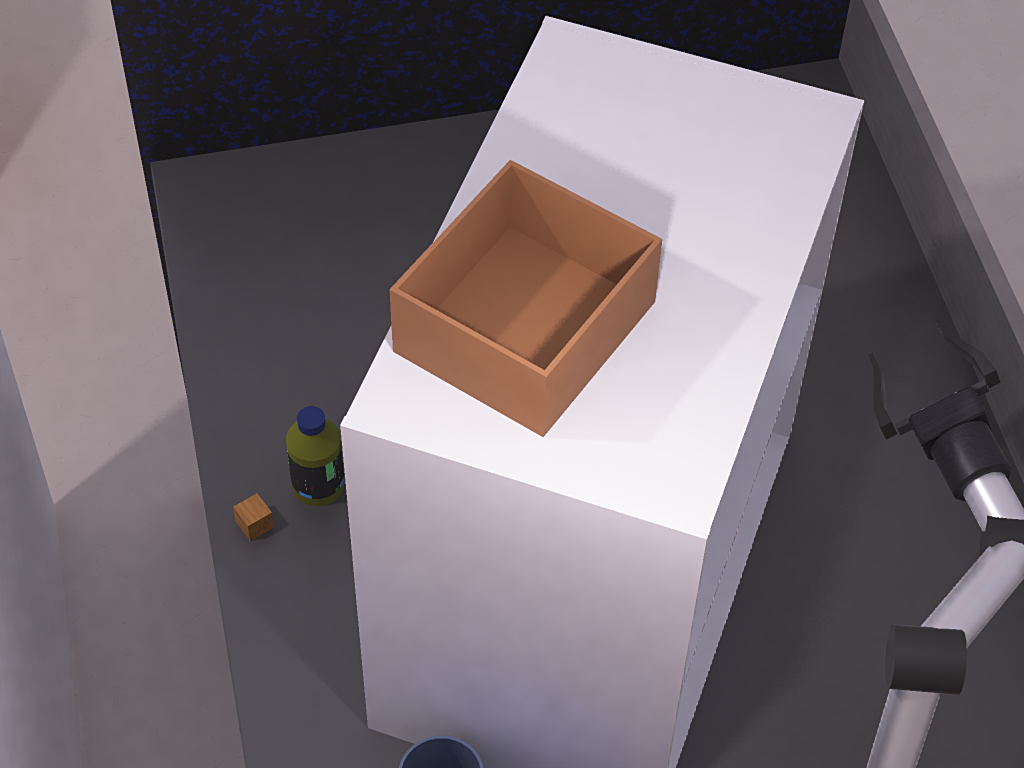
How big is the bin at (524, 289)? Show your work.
Actual size ≈ 19.3 cm
Endpoints: (466, 393), (578, 196)
Size in the image = √((578 - 466)² + (393 - 196)²) = 227 px
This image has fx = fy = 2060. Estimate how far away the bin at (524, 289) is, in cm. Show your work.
Distance = focal length × actual size / size in the image = 2060 × 19.3 / 227 = 175.1 cm
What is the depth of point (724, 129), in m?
1.90
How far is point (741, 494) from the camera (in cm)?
199.0
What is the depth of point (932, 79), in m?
3.78
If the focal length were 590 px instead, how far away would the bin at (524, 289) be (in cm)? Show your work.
Distance = focal length × actual size / size in the image = 590 × 19.3 / 227 = 50.2 cm
